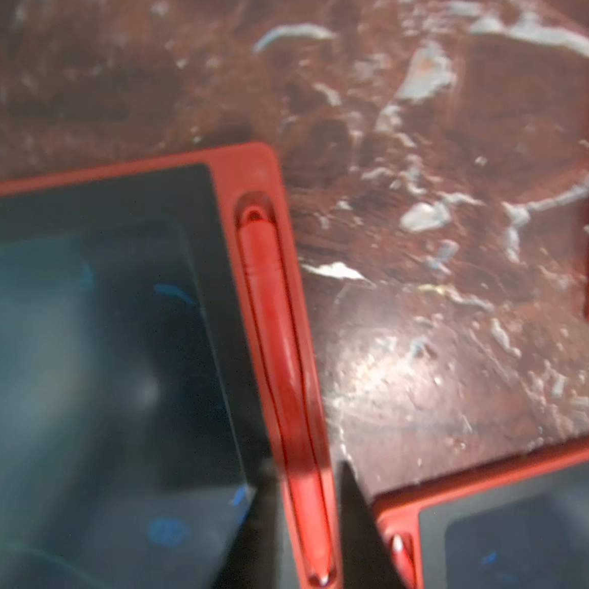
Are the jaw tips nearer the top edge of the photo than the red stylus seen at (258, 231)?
No.
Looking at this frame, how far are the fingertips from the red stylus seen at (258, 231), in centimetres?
6.4 centimeters.
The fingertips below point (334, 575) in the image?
No.
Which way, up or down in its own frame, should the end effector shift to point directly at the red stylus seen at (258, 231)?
Up.
